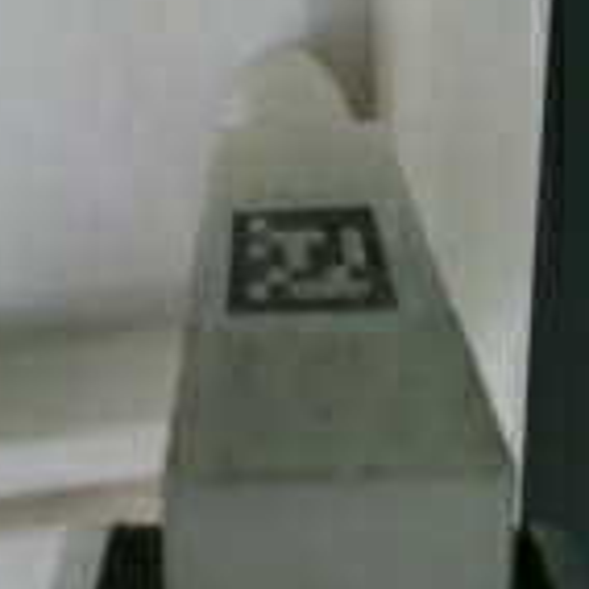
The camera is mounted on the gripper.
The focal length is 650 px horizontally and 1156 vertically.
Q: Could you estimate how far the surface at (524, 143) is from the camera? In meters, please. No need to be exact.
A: 0.12 m, roughly.
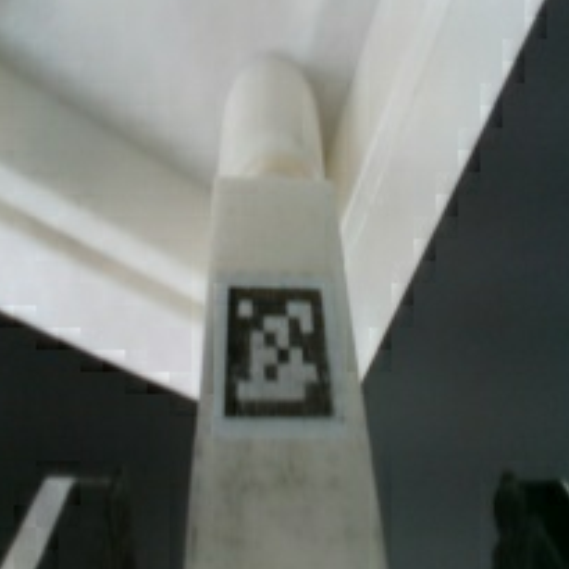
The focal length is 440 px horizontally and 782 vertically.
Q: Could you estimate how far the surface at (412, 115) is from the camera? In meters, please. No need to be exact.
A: 0.12 m, roughly.
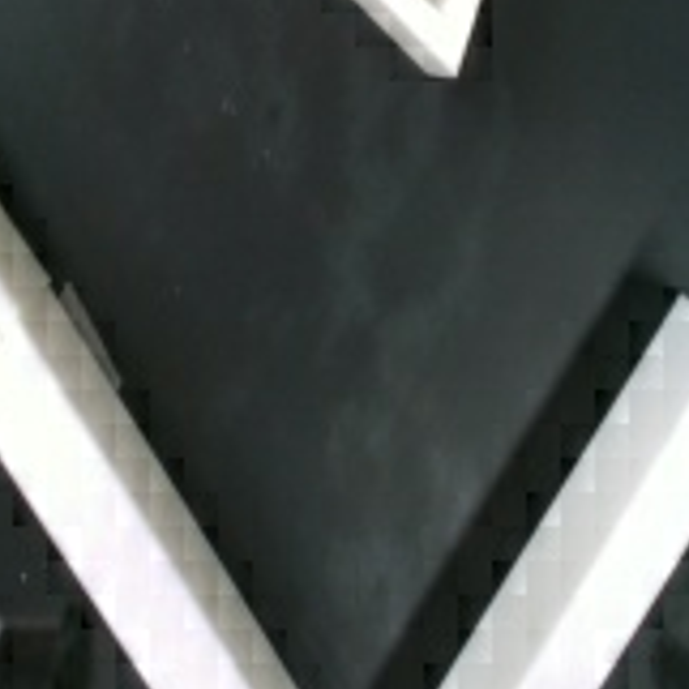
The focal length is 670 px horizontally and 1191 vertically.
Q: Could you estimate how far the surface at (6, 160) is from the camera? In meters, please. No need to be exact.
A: 0.20 m, roughly.
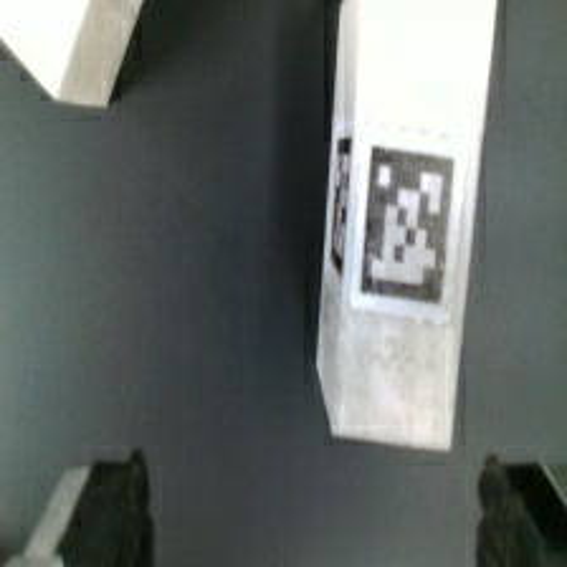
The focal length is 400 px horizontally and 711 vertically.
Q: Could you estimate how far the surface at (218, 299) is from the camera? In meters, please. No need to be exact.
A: 0.12 m, roughly.
